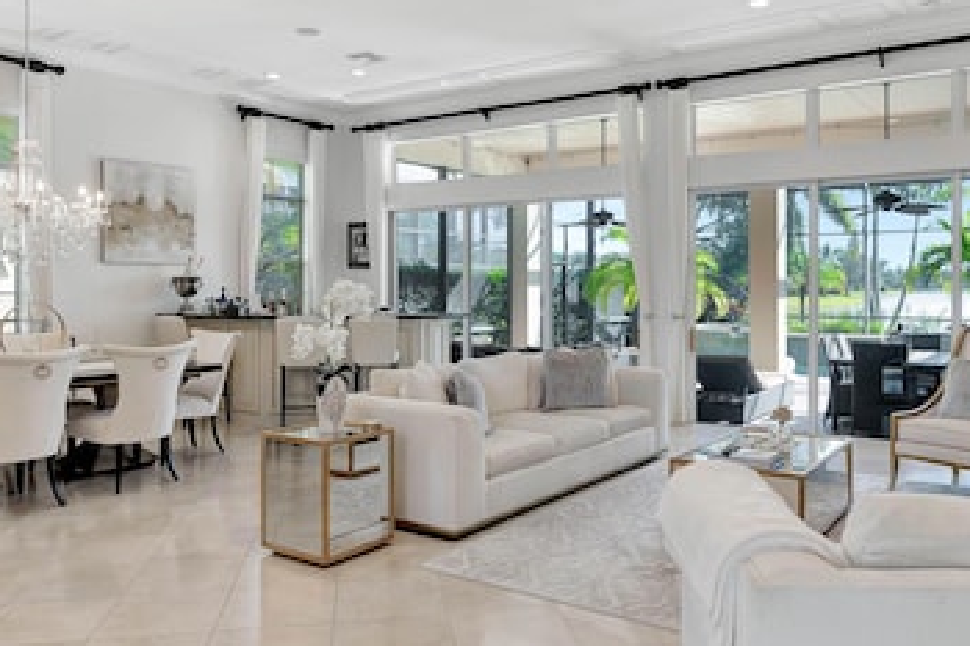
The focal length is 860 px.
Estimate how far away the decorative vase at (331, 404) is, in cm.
393.4
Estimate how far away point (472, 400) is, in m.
4.727
